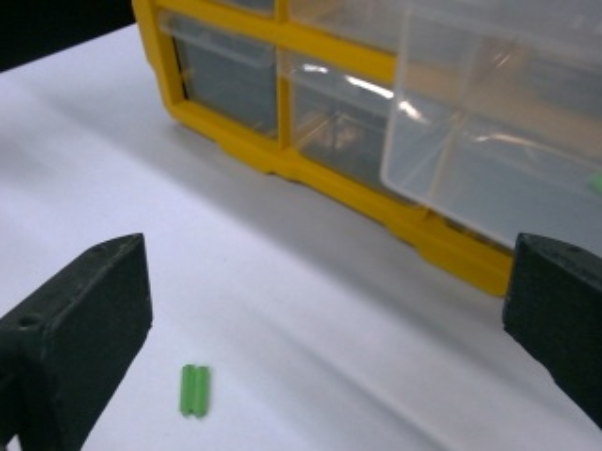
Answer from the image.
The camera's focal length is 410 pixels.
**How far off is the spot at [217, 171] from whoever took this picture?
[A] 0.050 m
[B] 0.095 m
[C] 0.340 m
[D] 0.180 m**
[C] 0.340 m

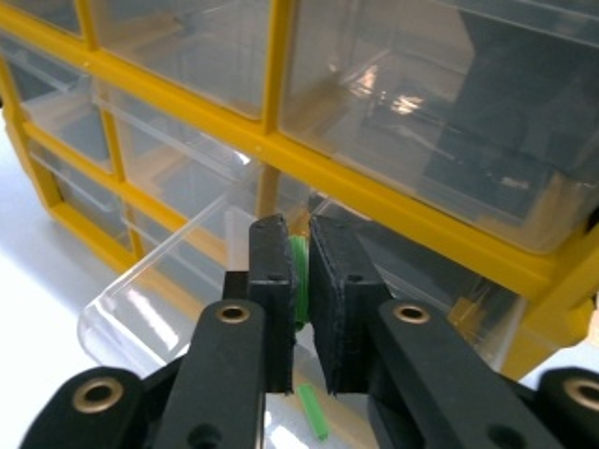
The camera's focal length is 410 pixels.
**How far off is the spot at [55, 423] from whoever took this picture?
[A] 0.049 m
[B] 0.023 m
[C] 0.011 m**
[A] 0.049 m

